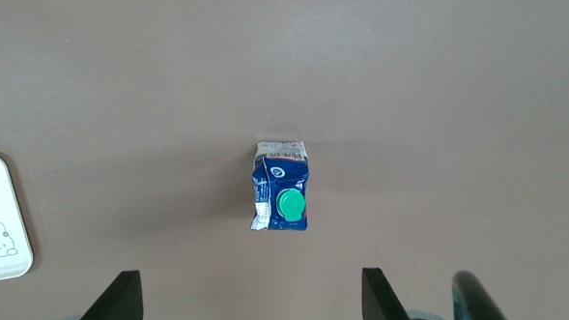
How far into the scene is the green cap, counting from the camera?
42.3 centimeters.
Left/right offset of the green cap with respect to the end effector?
About 2.9 centimeters to the right, I think.
